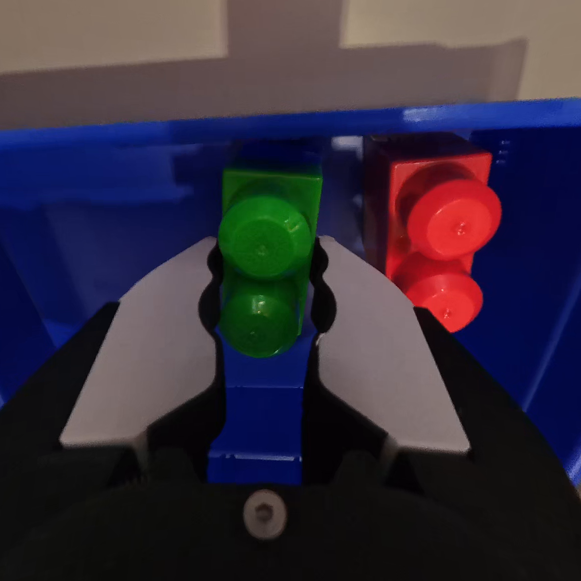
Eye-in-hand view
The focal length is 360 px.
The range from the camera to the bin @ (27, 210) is 190 mm.
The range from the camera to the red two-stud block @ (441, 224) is 108 mm.
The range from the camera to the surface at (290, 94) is 158 mm.
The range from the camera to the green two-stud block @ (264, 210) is 95 mm.
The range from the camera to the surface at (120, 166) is 175 mm.
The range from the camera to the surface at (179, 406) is 68 mm.
